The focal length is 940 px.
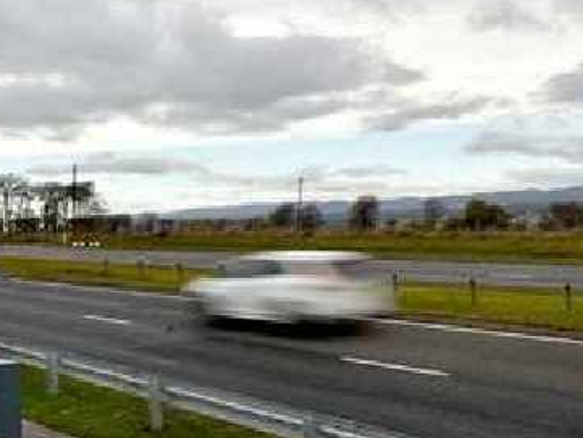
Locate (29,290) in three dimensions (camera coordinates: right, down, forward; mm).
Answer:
(-9202, 2506, 32610)

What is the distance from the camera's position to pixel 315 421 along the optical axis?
8994 mm

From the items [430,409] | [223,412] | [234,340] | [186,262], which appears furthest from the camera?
[186,262]

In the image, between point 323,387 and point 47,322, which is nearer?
point 323,387

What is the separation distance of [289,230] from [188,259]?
25618mm

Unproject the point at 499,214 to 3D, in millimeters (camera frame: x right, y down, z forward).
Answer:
(13800, -324, 63372)

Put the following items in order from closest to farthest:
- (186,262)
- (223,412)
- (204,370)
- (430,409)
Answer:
(223,412) → (430,409) → (204,370) → (186,262)

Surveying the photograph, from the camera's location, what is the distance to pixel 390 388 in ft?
44.3

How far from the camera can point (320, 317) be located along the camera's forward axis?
19.6m

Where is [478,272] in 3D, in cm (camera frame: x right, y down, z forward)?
(705, 201, 3601)

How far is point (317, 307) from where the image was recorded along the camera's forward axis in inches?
770

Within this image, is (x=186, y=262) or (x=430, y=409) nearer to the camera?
(x=430, y=409)

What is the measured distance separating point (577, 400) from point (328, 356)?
5.09m

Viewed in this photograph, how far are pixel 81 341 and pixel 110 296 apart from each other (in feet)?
33.5

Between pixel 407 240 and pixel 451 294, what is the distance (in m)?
33.9

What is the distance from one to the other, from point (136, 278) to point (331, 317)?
55.3 ft

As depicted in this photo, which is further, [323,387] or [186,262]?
[186,262]

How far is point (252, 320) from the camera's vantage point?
21.2 metres

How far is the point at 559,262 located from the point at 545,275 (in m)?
8.02

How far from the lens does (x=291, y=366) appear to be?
15.8 meters

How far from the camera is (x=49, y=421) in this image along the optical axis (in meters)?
11.7

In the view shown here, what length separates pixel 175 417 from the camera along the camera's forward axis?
39.0ft

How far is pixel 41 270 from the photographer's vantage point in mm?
40827
